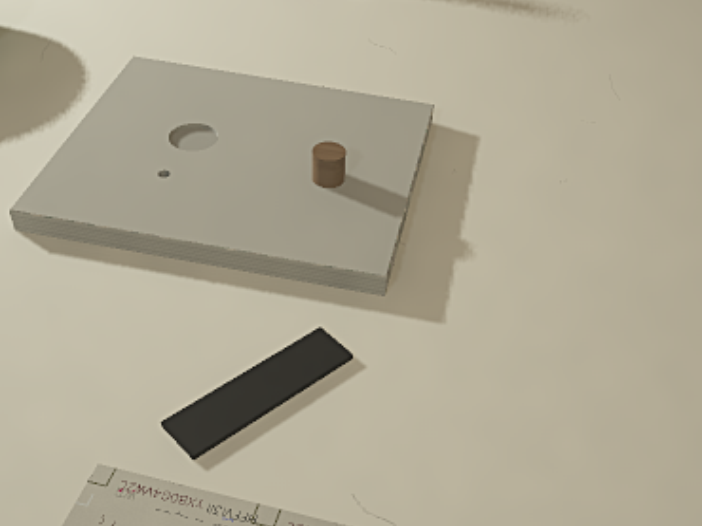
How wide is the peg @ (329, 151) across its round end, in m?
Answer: about 0.018m
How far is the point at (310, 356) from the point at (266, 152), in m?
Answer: about 0.151m
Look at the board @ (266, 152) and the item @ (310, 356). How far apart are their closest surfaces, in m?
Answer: about 0.032m
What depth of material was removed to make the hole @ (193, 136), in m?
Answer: about 0.003m
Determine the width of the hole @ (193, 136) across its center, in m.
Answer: about 0.028m
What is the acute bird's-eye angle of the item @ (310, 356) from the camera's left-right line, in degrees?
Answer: about 42 degrees
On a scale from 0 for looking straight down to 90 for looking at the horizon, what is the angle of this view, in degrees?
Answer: about 49 degrees
